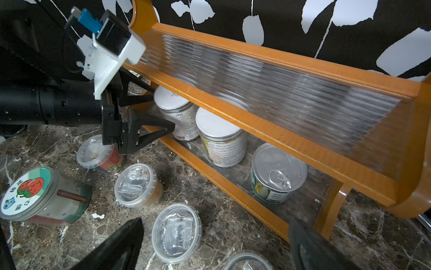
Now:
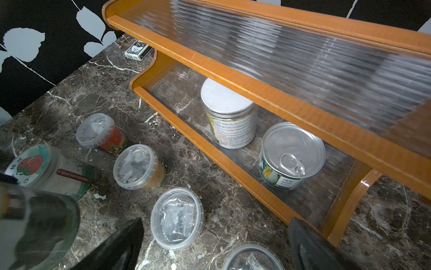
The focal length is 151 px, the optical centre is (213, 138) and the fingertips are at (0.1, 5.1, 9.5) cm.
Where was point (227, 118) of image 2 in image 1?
[220, 141]
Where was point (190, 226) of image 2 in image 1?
[189, 239]
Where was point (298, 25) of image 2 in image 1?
[275, 62]
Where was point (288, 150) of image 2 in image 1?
[275, 167]
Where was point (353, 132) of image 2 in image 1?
[323, 153]
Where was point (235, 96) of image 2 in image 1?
[226, 122]
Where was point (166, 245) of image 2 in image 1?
[167, 258]
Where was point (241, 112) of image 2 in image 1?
[232, 135]
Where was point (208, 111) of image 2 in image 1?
[203, 135]
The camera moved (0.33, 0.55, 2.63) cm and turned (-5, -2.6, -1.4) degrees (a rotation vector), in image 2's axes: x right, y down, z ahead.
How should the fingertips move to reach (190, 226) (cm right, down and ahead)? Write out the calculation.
Match in image 1: (189, 239)
Lens distortion: small
With the camera's turn undone = (189, 239) rotated by (5, 2.6, 1.4) degrees = (195, 220)
Disparity in y = 220 − 226 = -6 px, too small to triangulate
Depth ≈ 19.0 cm
Right of the camera ≈ -2.9 cm
Down from the camera ≈ 10.3 cm
From the fingertips = (right, down, depth) − fingertips = (-2.9, 10.3, 19.0) − (0.1, 5.1, 9.5) = (-3.0, 5.2, 9.5) cm
Between the fingers? no
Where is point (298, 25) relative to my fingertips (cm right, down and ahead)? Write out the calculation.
Match in image 1: (275, 62)
Lens distortion: small, but non-square pixels can throw off triangulation
Depth ≈ 18.2 cm
Right of the camera ≈ 10.3 cm
Down from the camera ≈ -12.7 cm
From the fingertips = (right, down, depth) − fingertips = (10.3, -12.7, 18.2) − (0.1, 5.1, 9.5) = (10.2, -17.8, 8.7) cm
Between the fingers? no
